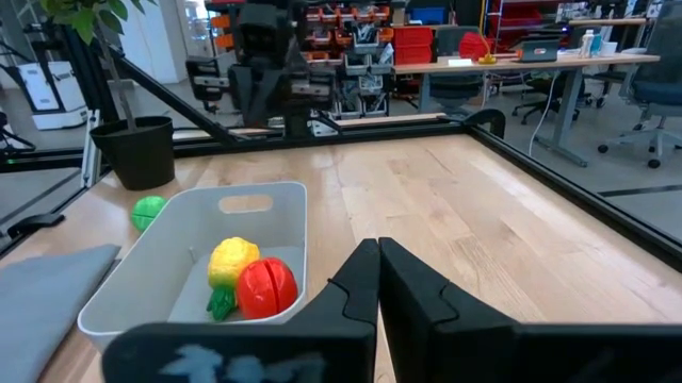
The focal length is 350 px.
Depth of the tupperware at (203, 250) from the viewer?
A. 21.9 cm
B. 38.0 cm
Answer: B
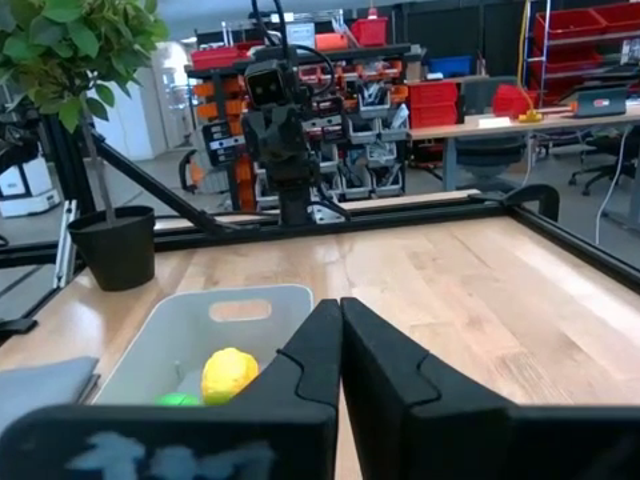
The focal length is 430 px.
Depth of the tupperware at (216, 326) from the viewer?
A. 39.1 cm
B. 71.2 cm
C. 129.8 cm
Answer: A
